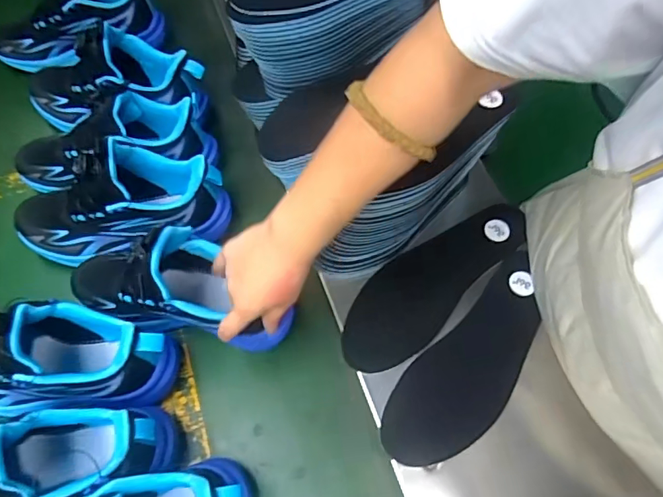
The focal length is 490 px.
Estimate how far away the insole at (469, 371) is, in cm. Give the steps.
Endpoints: (533, 285), (384, 448)
Actual span ≈ 21.7 cm
Span in pixels = √((533 - 384)² + (448 - 285)²) = 221 px
Depth = focal length × actual span / span in pixels = 490 × 21.7 / 221 = 48.1 cm
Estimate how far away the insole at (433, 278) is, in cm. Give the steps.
Endpoints: (348, 364), (507, 204)
Actual span ≈ 24.1 cm
Span in pixels = √((507 - 348)² + (364 - 204)²) = 226 px
Depth = focal length × actual span / span in pixels = 490 × 24.1 / 226 = 52.3 cm
